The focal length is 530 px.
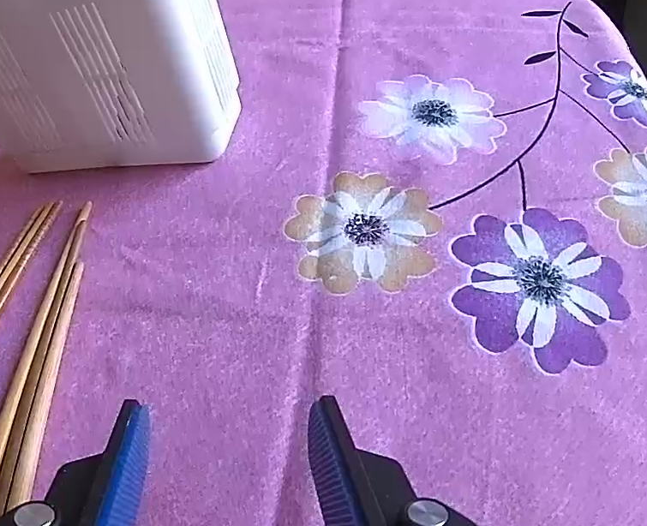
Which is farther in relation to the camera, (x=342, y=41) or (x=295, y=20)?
(x=295, y=20)

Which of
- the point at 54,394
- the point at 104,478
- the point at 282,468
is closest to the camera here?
the point at 104,478

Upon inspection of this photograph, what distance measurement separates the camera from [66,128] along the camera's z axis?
23.8cm

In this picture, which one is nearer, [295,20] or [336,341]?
[336,341]

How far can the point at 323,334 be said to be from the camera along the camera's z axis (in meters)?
0.185

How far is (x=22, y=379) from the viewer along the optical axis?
179 mm

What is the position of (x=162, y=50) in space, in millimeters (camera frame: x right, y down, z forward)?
(-63, -89, 197)

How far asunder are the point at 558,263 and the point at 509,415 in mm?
67

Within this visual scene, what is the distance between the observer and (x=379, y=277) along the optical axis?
0.650 ft

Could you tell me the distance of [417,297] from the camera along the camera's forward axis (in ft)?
0.626

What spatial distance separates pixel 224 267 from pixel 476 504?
130 millimetres

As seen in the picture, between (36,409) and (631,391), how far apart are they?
0.215 meters

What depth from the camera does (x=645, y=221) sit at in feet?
0.658

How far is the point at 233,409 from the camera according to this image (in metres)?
0.170

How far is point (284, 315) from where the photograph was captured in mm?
192

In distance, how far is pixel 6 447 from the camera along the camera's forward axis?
0.162 metres

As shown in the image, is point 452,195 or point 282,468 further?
point 452,195

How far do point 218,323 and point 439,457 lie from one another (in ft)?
0.306

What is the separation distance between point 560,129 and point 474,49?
0.085m

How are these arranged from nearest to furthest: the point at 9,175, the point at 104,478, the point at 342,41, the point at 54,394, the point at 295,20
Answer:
the point at 104,478, the point at 54,394, the point at 9,175, the point at 342,41, the point at 295,20

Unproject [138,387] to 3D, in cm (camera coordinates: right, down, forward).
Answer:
(-6.6, 4.5, 17.9)

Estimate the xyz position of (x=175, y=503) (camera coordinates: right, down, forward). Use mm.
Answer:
(-45, 77, 150)

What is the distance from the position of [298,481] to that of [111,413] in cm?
7.3
